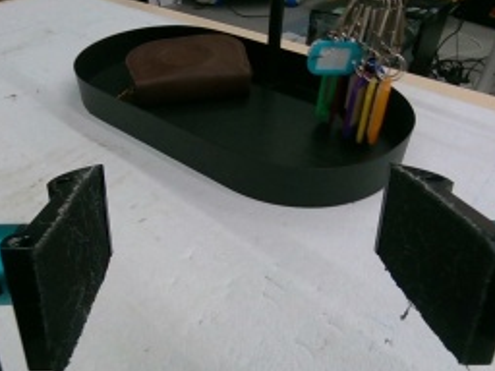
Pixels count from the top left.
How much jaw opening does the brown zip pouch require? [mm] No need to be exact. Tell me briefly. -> 100 millimetres wide.
